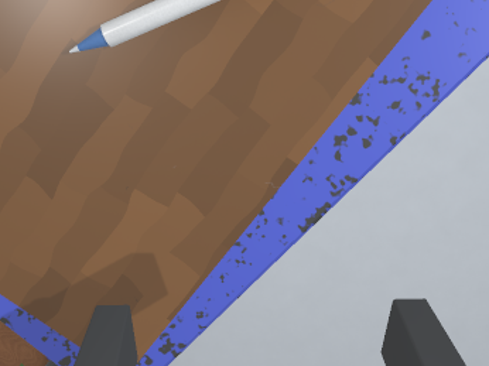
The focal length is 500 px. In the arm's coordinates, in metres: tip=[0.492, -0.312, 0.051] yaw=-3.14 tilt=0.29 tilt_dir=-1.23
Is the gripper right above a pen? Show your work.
Pen: at (185, 0)
Spot straight below the gripper: (264, 223)
Gap right in the picture ≈ -0.030 m
Gap up in the picture ≈ 0.090 m
Picture right, in the arm's axes = (cos(yaw), sin(yaw)) = (cos(-3.14), sin(-3.14)) = (-1.000, -0.002)
Picture up, in the arm's axes = (-sin(yaw), cos(yaw)) = (0.002, -1.000)
Move = gap right × picture right + gap up × picture up = -0.030 × (-1.000, -0.002) + 0.090 × (0.002, -1.000) = (0.030, -0.090) m
New position = tip + move = (0.492, -0.312) + (0.030, -0.090) = (0.522, -0.402) m
Distance to move = √(0.030² + (-0.090)²) = 0.095 m
Lined up (within 0.02 m)? 0.095 ≥ 0.02, so no
